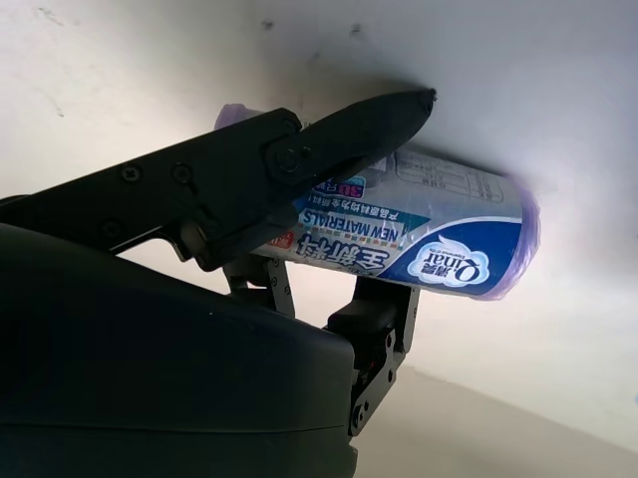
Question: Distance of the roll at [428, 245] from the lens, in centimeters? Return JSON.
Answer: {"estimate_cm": 12.5}

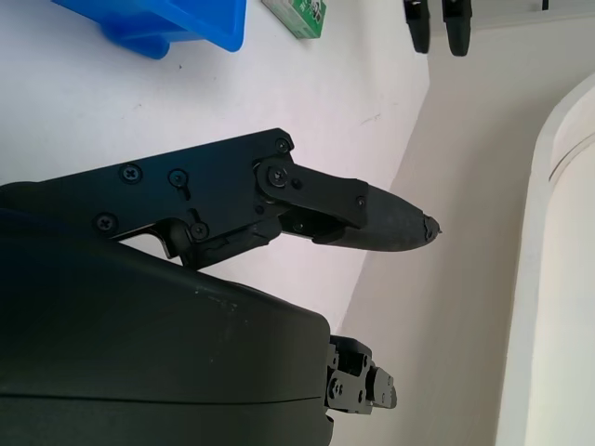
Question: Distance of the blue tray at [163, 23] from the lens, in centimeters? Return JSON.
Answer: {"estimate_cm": 19.3}

